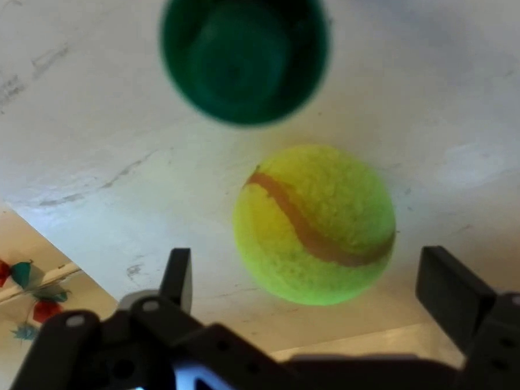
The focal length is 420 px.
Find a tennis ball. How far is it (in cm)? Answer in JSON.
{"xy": [313, 215], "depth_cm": 13.9}
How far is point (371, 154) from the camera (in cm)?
17.6
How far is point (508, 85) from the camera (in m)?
0.15
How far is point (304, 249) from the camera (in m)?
0.14
